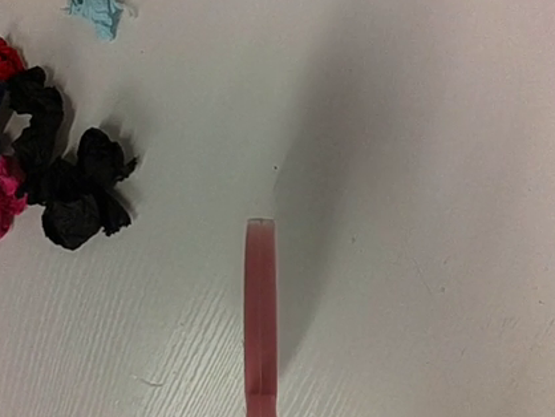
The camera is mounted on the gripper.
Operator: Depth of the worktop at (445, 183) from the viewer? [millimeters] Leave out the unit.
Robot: 291
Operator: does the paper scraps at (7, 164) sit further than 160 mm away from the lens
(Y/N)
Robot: Y
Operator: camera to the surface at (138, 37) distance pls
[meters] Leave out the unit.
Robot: 0.292
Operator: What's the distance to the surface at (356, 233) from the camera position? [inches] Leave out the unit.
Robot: 11.3
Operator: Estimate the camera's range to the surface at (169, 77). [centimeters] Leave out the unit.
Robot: 29.1
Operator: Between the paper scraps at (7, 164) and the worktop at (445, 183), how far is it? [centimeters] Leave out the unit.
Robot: 29.3
